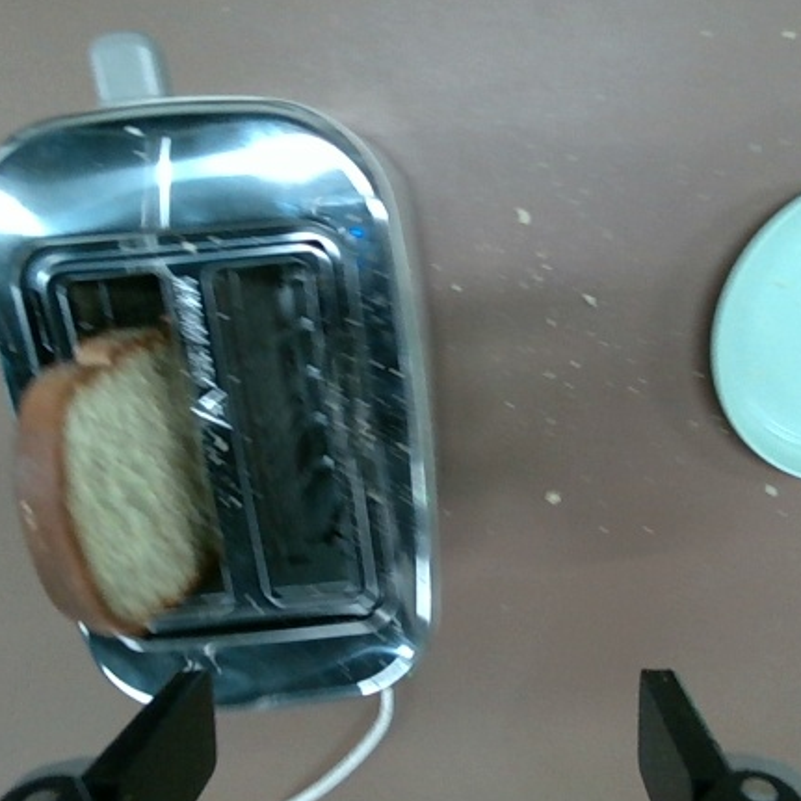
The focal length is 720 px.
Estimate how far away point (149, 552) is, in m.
0.264
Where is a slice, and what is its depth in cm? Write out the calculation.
Pixel: (110, 484)
Endpoints: (83, 345), (141, 633)
Size in pixels = sqrt((141 - 83)**2 + (633 - 345)**2) = 294 px
Real size ~ 10.7 cm
Depth = focal length * real size / size in pixels = 720 * 10.7 / 294 = 26.2 cm
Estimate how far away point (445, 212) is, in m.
0.428
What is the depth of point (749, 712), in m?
0.554
